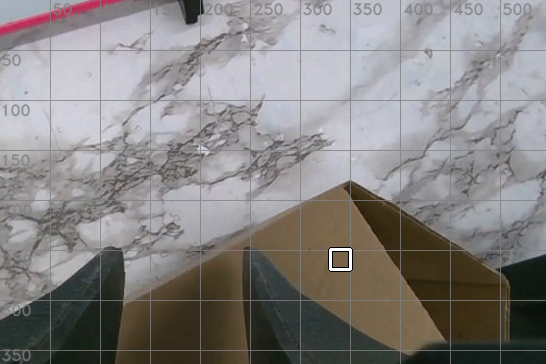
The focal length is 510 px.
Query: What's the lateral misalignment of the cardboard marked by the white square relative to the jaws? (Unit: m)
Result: right: 0.051
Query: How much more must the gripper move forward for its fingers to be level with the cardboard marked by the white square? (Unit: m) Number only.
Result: 0.009
